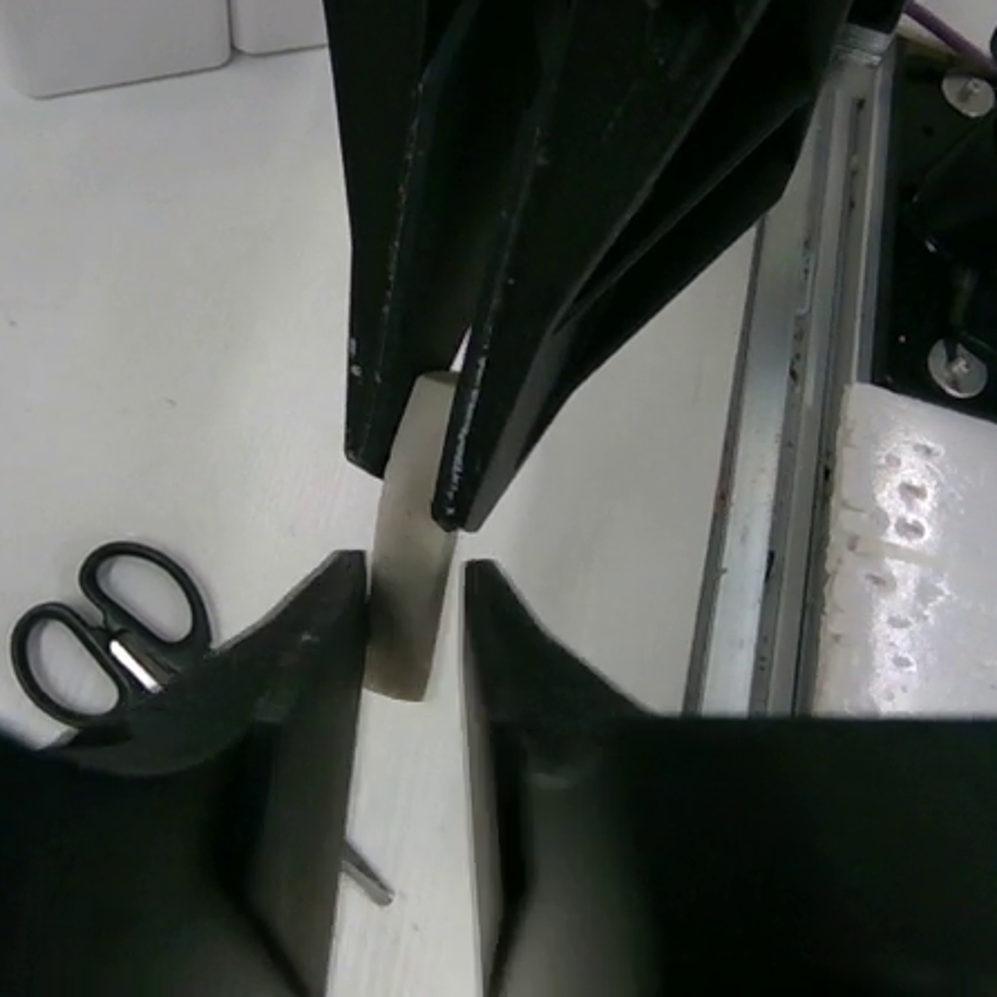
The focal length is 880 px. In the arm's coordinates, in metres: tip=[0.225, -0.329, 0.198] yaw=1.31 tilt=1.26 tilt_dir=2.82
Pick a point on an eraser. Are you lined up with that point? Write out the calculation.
Eraser: pixel (405, 606)
Spot straight below the gripper: (412, 573)
Gap right in the image ≈ -0.002 m
Gap up in the image ≈ -0.007 m
Image right, in the arm's axes = (cos(yaw), sin(yaw)) = (cos(1.31), sin(1.31)) = (0.258, 0.966)
Image up, in the arm's axes = (-sin(yaw), cos(yaw)) = (-0.966, 0.258)
Move = gap right × image right + gap up × image up = -0.002 × (0.258, 0.966) + (-0.007) × (-0.966, 0.258) = (0.006, -0.004) m
Target = tip + move = (0.225, -0.329) + (0.006, -0.004) = (0.231, -0.333) m
Distance to move = √(0.006² + (-0.004)²) = 0.007 m
Lined up (within 0.02 m)? 0.007 < 0.02, so yes
